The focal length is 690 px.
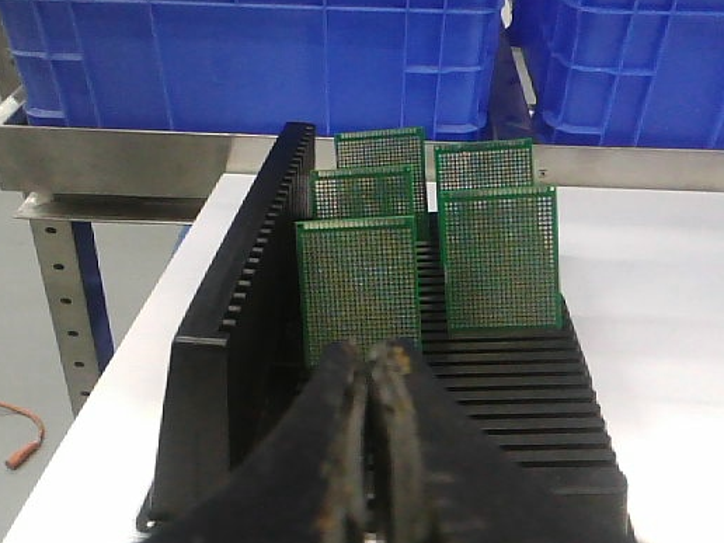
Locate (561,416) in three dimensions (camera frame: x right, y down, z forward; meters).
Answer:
(0.087, 0.063, 0.308)

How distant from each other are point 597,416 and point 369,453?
8.78 inches

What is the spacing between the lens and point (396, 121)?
0.554 meters

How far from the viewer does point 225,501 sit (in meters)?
0.069

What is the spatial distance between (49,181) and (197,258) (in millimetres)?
210

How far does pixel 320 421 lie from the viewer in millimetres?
86

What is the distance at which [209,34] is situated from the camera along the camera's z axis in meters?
0.515

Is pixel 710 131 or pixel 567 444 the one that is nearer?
pixel 567 444

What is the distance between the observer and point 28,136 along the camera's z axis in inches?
22.38

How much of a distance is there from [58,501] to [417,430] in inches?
10.90

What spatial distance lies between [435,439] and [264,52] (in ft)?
1.595

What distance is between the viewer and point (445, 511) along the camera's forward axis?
66mm

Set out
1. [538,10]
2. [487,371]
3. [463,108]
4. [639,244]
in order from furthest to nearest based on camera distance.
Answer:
[538,10], [463,108], [639,244], [487,371]

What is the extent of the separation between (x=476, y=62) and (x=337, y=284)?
10.54 inches

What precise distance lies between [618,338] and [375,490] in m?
0.324

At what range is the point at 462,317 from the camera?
35.9 cm

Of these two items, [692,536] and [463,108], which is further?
[463,108]

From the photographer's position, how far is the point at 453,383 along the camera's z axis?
0.325 meters

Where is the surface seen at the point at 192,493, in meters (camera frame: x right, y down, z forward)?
(-0.066, 0.086, 0.277)

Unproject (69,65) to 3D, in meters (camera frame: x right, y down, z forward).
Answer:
(-0.228, -0.161, 0.537)

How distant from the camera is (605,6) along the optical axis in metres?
0.490

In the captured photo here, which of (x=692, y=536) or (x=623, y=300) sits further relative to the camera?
(x=623, y=300)

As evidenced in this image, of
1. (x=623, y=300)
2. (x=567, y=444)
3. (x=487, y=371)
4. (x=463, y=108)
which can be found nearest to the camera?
(x=567, y=444)
